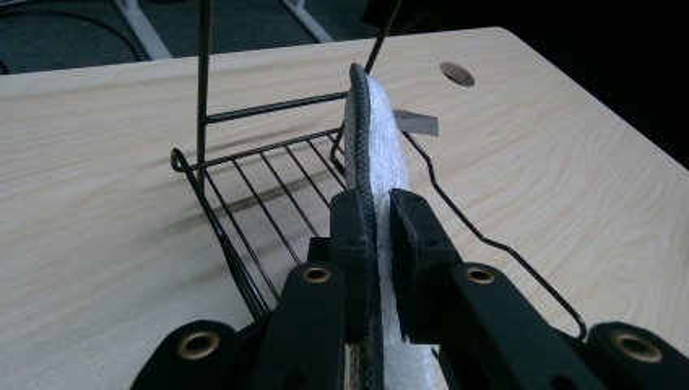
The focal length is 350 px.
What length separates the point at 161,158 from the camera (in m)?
0.228

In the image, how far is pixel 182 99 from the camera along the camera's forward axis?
0.265m

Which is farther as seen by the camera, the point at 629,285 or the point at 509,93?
the point at 509,93

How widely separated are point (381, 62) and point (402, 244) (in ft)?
1.157

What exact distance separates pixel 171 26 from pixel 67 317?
4.978 ft

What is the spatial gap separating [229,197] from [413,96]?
0.772 feet

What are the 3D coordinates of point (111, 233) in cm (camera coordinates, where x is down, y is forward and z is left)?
(2.1, 19.0, 12.7)

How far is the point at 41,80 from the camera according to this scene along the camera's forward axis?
23.3 cm

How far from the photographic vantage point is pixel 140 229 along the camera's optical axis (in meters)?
0.196

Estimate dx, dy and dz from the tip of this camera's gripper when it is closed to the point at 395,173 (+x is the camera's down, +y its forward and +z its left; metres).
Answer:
(-0.016, 0.018, -0.009)

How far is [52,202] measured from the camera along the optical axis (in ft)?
0.622

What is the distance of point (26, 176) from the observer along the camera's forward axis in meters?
0.193

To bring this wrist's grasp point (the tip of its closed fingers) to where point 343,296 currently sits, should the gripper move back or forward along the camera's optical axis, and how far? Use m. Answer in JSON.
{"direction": "back", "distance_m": 0.048}

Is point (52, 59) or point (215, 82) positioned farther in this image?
point (52, 59)

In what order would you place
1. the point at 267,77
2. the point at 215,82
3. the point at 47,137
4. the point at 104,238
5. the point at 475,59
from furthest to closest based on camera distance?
the point at 475,59, the point at 267,77, the point at 215,82, the point at 47,137, the point at 104,238

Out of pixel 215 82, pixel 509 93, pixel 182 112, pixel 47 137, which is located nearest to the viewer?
pixel 47 137

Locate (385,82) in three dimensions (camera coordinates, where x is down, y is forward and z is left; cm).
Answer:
(-12.1, 37.8, -4.4)

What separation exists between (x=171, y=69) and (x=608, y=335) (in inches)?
12.34

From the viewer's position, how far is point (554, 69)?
0.565 m

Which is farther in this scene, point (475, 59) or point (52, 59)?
point (52, 59)

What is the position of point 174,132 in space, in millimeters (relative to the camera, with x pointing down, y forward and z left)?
(-44, 244, 118)

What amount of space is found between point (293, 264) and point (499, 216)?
19.0 cm

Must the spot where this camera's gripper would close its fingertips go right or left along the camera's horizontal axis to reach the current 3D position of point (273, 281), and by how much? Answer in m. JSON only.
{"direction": "left", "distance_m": 0.051}

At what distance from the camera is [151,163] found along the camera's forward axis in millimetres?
224

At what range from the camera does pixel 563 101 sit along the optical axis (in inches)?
19.69

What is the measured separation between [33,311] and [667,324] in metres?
0.437

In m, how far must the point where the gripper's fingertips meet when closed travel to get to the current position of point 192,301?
0.122
